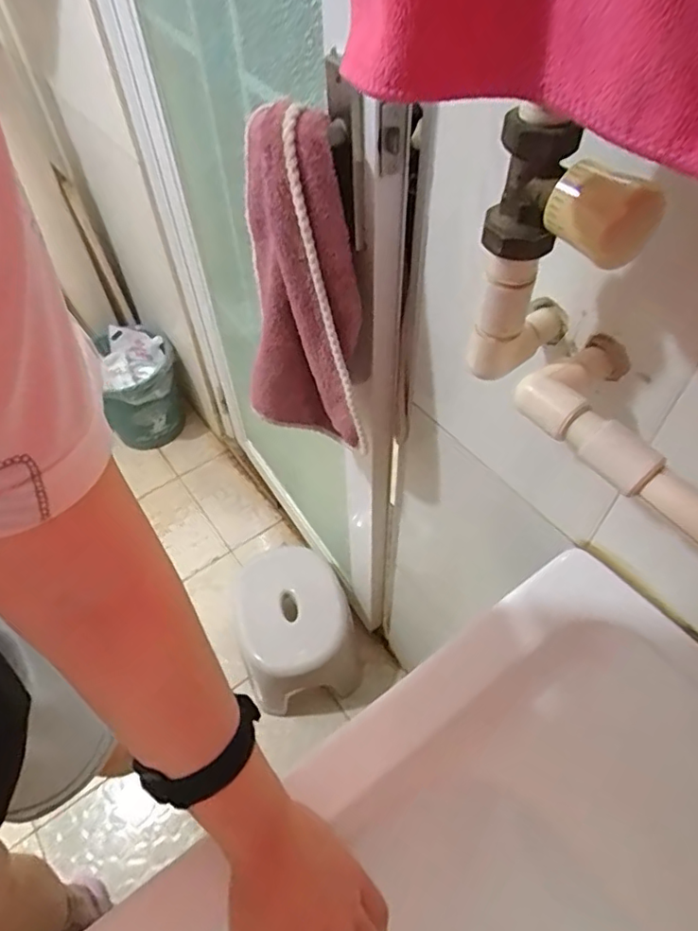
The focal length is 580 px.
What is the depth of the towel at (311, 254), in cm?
58.4
